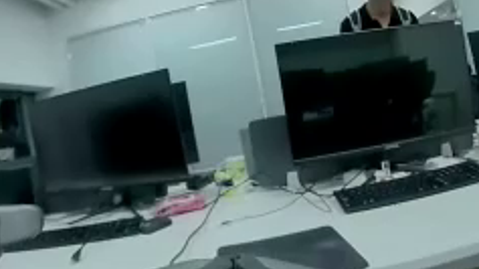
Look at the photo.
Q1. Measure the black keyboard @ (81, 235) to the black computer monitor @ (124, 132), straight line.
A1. 345 millimeters

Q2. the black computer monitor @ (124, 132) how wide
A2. 348 millimeters

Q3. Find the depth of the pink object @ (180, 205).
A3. 930 millimeters

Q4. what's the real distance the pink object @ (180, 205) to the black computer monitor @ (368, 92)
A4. 667 millimeters

